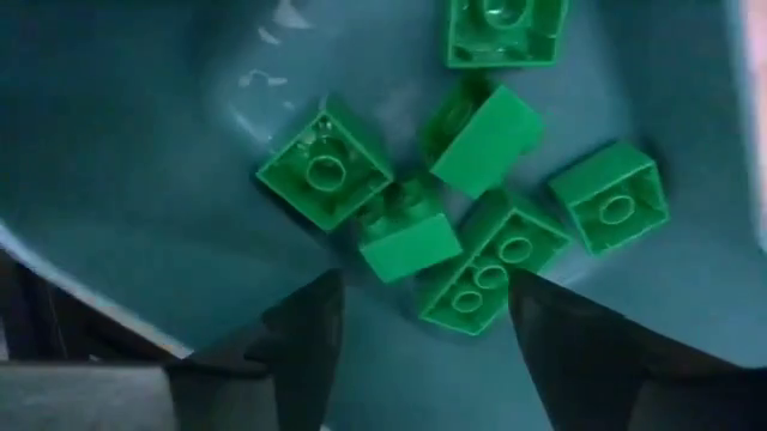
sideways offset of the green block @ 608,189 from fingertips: Right 0.079 meters
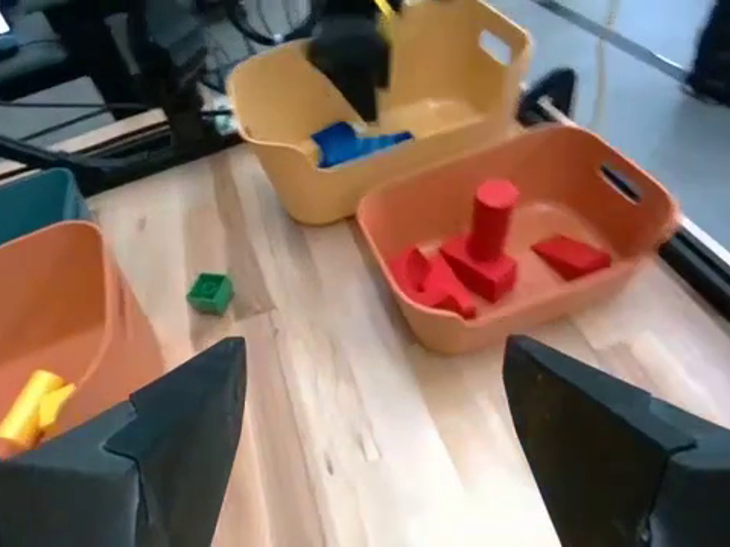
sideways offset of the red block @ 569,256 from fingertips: Right 0.189 meters
